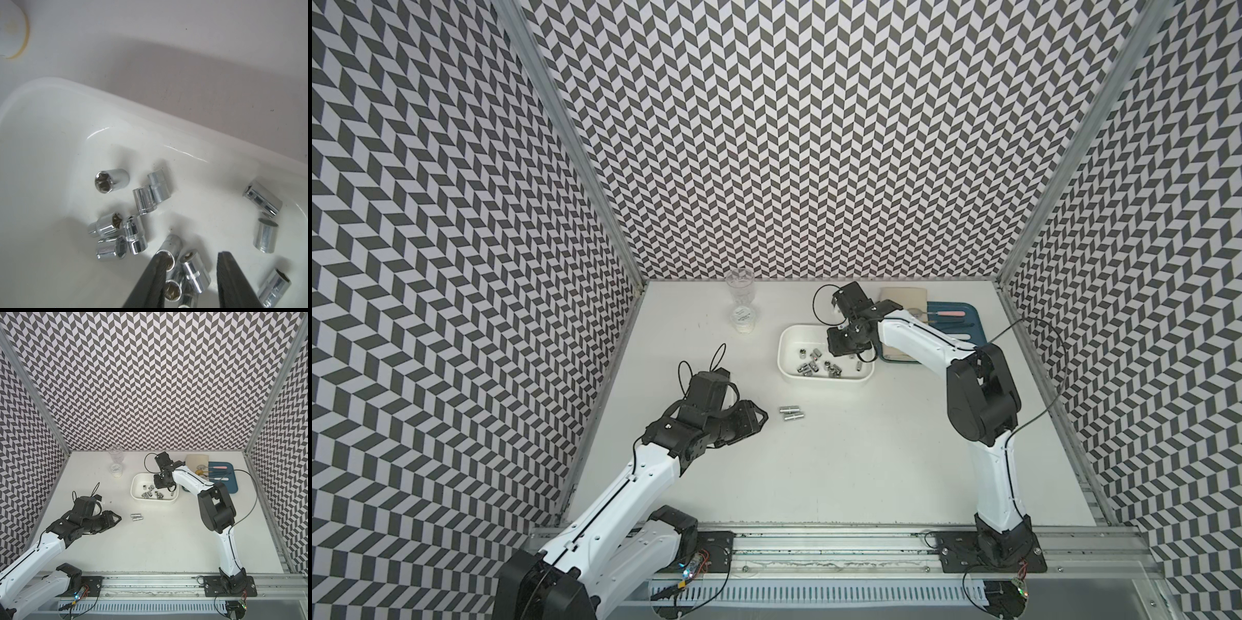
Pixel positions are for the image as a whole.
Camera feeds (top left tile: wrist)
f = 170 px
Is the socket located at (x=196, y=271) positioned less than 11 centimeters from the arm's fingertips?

Yes

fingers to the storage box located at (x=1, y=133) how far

Something like 14.1 centimeters.

